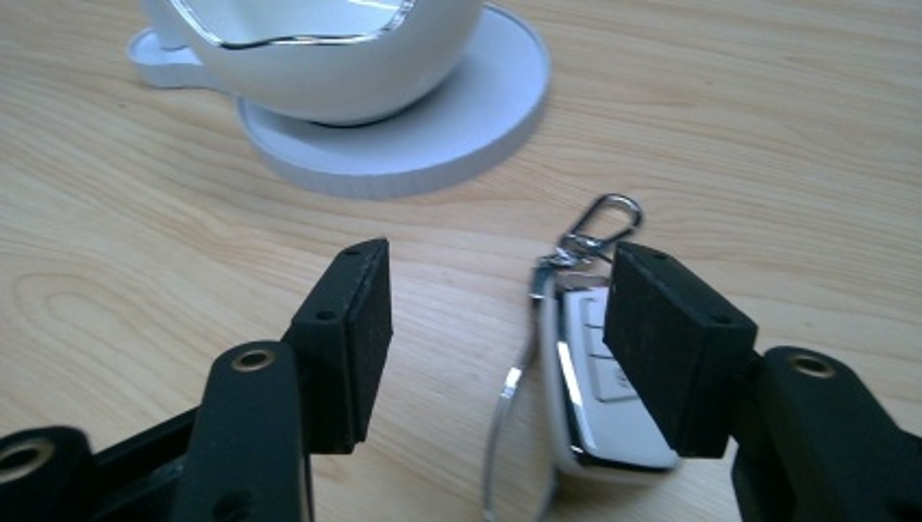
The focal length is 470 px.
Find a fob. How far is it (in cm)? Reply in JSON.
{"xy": [609, 442], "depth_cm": 12.7}
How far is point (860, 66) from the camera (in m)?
0.26
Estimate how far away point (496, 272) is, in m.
0.19
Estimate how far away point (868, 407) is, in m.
0.06
